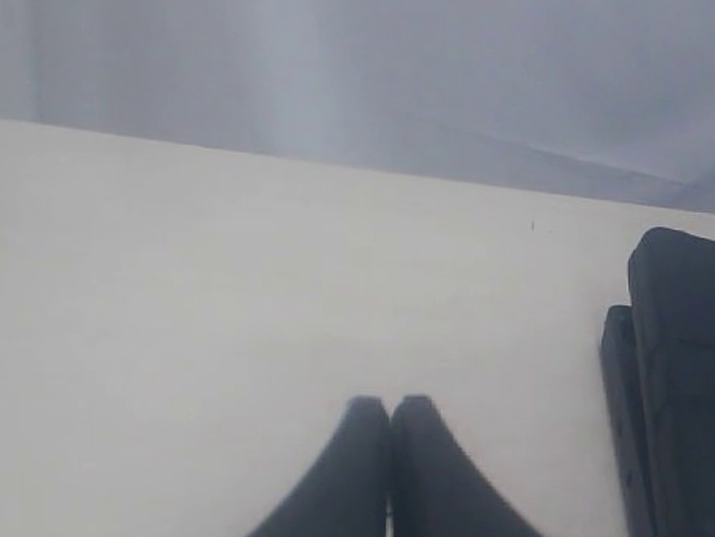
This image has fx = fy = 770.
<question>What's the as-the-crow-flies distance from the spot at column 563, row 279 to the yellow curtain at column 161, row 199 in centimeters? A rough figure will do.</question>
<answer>There isn't a yellow curtain in this view.</answer>
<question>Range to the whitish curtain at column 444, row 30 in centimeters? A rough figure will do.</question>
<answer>approximately 100 cm</answer>
